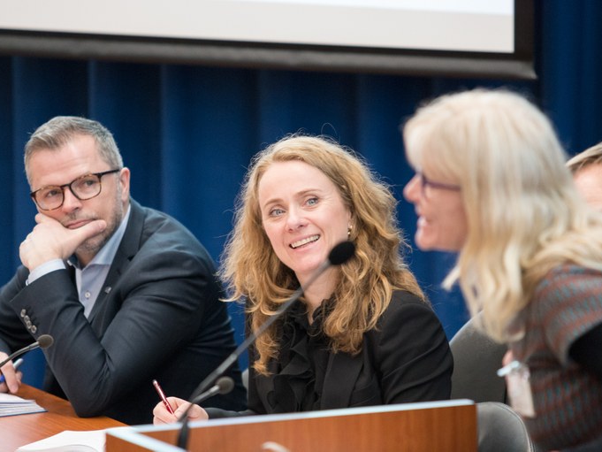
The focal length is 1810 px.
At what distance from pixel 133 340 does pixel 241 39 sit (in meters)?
2.44

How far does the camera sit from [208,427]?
111 inches

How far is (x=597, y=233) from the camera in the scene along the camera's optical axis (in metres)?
2.62

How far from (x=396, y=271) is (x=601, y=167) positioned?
594 millimetres

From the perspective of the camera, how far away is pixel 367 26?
24.5 feet

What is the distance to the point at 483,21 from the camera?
24.9ft

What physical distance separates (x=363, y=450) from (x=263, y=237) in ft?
6.85

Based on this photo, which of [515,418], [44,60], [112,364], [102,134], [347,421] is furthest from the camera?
[44,60]

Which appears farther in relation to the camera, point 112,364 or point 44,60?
point 44,60

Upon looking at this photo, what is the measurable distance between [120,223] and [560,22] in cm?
293

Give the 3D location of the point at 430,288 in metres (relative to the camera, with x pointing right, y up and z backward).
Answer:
(0.58, -0.28, -8.19)

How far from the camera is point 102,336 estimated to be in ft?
17.7

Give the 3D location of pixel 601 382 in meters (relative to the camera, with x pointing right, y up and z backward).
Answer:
(0.42, -0.22, -2.55)

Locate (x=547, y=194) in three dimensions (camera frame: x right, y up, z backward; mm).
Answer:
(360, 46, -2644)

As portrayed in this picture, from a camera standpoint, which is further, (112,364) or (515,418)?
(112,364)

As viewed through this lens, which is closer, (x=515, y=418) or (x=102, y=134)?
(x=515, y=418)

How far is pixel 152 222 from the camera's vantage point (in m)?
5.94

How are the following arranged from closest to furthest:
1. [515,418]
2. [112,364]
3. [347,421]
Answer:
[347,421] → [515,418] → [112,364]

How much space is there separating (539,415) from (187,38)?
478 cm

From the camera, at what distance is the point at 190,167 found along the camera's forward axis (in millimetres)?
7852

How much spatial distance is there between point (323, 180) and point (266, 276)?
0.39 metres

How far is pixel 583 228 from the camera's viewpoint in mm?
2632

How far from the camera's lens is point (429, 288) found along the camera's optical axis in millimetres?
8226
